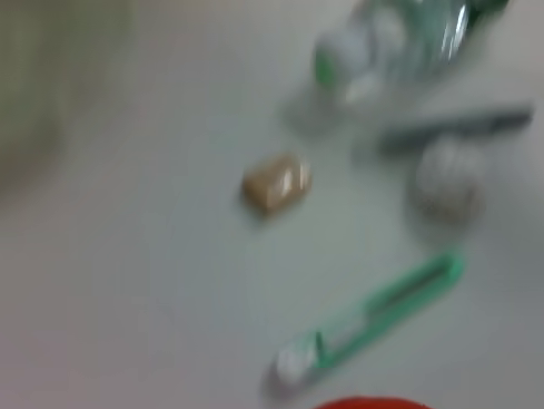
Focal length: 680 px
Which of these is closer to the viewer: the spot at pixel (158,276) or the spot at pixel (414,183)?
The spot at pixel (158,276).
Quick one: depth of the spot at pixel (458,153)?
36.4 cm.
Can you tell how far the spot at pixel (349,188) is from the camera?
38.2 cm.
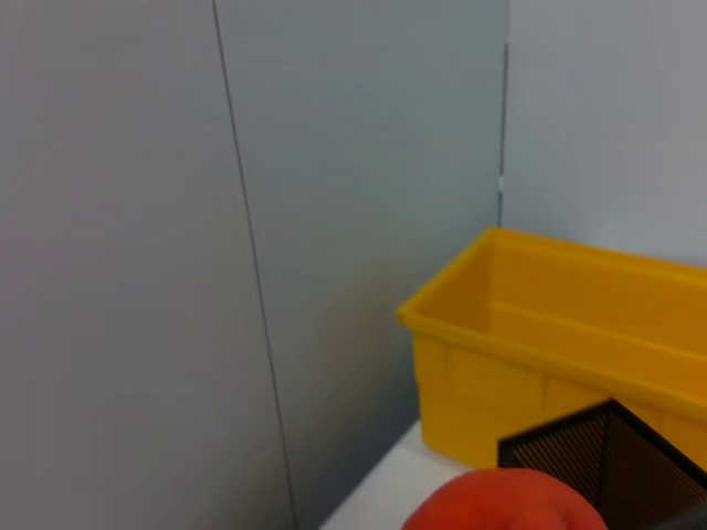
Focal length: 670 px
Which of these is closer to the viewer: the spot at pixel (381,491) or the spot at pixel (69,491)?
The spot at pixel (69,491).
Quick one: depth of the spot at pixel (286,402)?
46.5 cm.
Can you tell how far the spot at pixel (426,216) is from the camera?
59.3 cm.
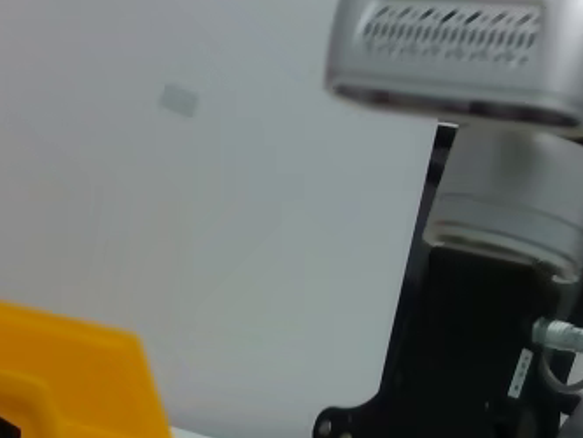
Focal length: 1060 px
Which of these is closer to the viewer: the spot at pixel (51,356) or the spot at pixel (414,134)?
The spot at pixel (51,356).
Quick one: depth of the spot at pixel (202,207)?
85.7 cm.
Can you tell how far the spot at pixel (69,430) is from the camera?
60.9 cm.
